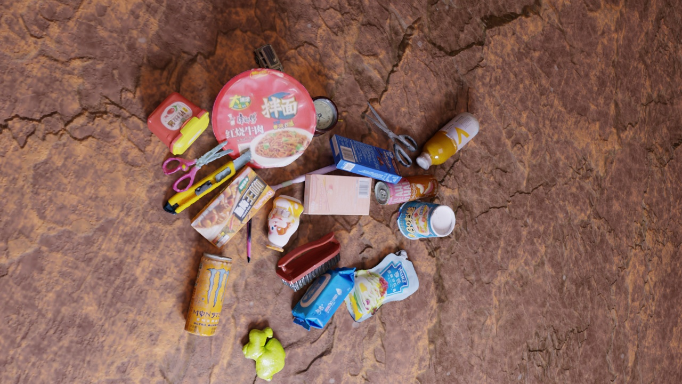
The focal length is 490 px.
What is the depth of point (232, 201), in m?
0.918
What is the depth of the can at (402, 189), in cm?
112.8
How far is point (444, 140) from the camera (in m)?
1.145
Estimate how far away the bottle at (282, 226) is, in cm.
97.7
